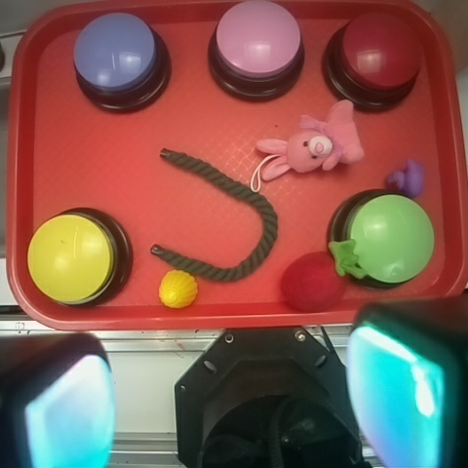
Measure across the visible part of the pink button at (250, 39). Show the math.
Actual size ~ 7.1 cm
Edge pixels: (215, 39), (300, 39)
Apparent size = 300 - 215 = 85 px
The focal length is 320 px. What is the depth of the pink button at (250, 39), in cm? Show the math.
Depth = focal length * actual size / apparent size = 320 * 7.1 / 85 = 26.7 cm
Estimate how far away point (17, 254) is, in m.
0.272
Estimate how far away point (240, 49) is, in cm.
26.0
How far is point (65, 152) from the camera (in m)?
0.289
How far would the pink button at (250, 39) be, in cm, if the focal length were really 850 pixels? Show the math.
Depth = focal length * actual size / apparent size = 850 * 7.1 / 85 = 71.0 cm
